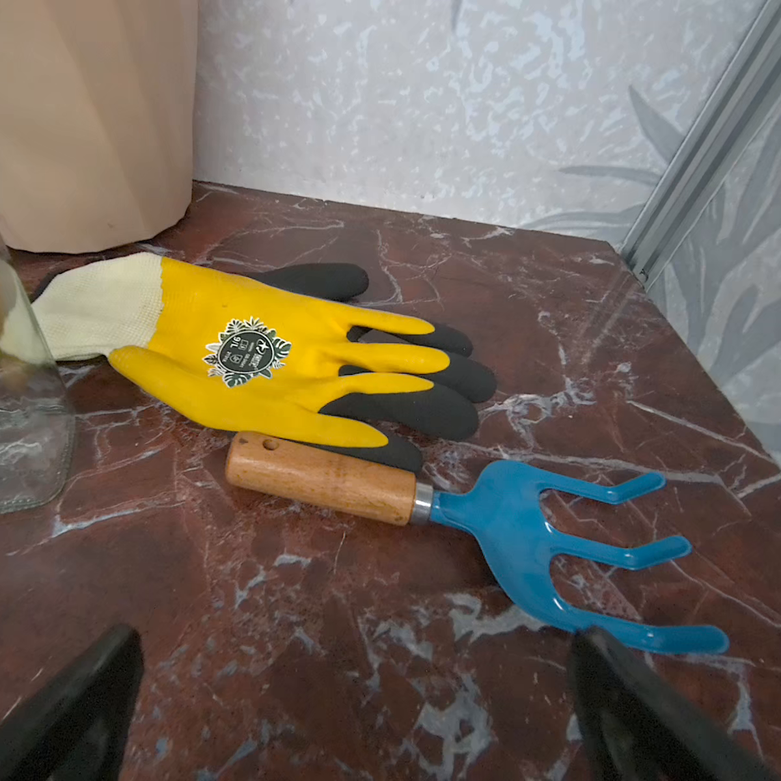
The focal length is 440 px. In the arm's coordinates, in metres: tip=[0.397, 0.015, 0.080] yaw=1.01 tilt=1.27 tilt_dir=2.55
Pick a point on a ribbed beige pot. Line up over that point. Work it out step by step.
Ribbed beige pot: pixel (45, 122)
Where the gripper would land: (329, 725)
Offset right in the picture: about -0.165 m
Offset up in the picture: about 0.218 m
Picture right, in the arm's axes = (cos(yaw), sin(yaw)) = (cos(1.01), sin(1.01)) = (0.532, 0.847)
Picture up, in the arm's axes = (-sin(yaw), cos(yaw)) = (-0.847, 0.532)
Move = offset right * picture right + offset up * picture up = -0.165 * (0.532, 0.847) + 0.218 * (-0.847, 0.532) = (-0.272, -0.024) m
Target = tip + move = (0.397, 0.015) + (-0.272, -0.024) = (0.125, -0.009) m
Length of the move = sqrt((-0.272)^2 + (-0.024)^2) = 0.273 m
Lined up before the move (within 0.02 m)? 0.273 >= 0.02, so no
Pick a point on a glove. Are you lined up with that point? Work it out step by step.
Glove: pixel (285, 353)
Where the gripper would land: (329, 725)
Offset right in the picture: about -0.033 m
Offset up in the picture: about 0.145 m
Picture right, in the arm's axes = (cos(yaw), sin(yaw)) = (cos(1.01), sin(1.01)) = (0.532, 0.847)
Picture up, in the arm's axes = (-sin(yaw), cos(yaw)) = (-0.847, 0.532)
Move = offset right * picture right + offset up * picture up = -0.033 * (0.532, 0.847) + 0.145 * (-0.847, 0.532) = (-0.140, 0.049) m
Target = tip + move = (0.397, 0.015) + (-0.140, 0.049) = (0.257, 0.064) m
Length of the move = sqrt((-0.140)^2 + 0.049^2) = 0.148 m
Lined up (within 0.02 m)? 0.148 >= 0.02, so no
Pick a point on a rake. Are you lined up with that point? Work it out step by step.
Rake: pixel (521, 527)
Where the gripper would land: (329, 725)
Offset right in the picture: about 0.081 m
Offset up in the picture: about 0.069 m
Picture right, in the arm's axes = (cos(yaw), sin(yaw)) = (cos(1.01), sin(1.01)) = (0.532, 0.847)
Picture up, in the arm's axes = (-sin(yaw), cos(yaw)) = (-0.847, 0.532)
Move = offset right * picture right + offset up * picture up = 0.081 * (0.532, 0.847) + 0.069 * (-0.847, 0.532) = (-0.015, 0.105) m
Target = tip + move = (0.397, 0.015) + (-0.015, 0.105) = (0.382, 0.120) m
Length of the move = sqrt((-0.015)^2 + 0.105^2) = 0.106 m
Lined up (within 0.02 m)? 0.106 >= 0.02, so no
